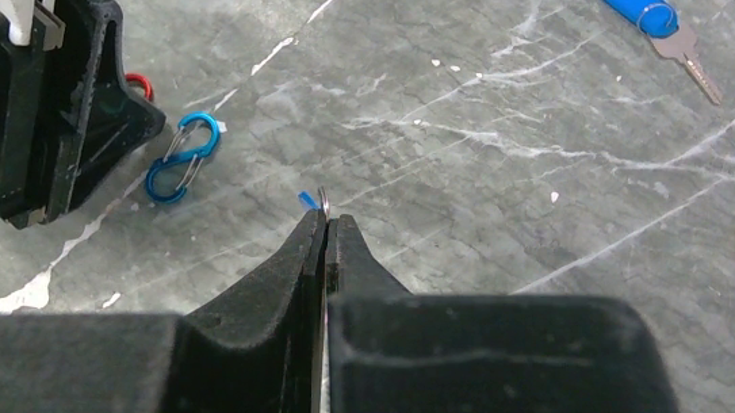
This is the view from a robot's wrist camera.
<question>When the shiny metal key at (680, 46) is dragged toward the photo's centre, which side of it leads, left or right?</question>
<answer>left</answer>
<question>If the shiny metal key at (680, 46) were stacked directly on top of the blue carabiner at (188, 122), which way would the shiny metal key at (680, 46) have to shift sideways in the image: left or right?</question>
<answer>left</answer>
<question>If the robot collected items in top-down order as shown in the photo, which of the shiny metal key at (680, 46) or the blue carabiner would be collected earlier?</question>
<answer>the shiny metal key</answer>
<question>Would turning the camera left swing it away from or toward the blue carabiner?</question>
<answer>toward</answer>
